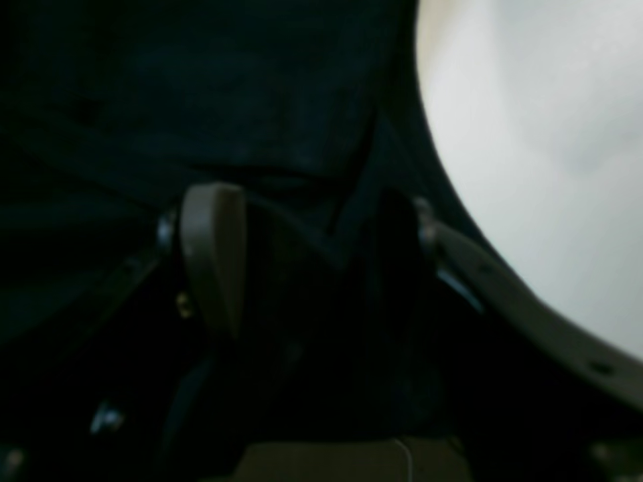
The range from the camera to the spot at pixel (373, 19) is 5.1in.
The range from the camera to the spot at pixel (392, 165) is 4.8in.
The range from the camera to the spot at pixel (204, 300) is 3.4in.
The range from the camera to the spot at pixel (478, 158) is 5.5in.
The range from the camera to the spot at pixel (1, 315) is 4.7in.
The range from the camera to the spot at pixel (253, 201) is 4.7in.
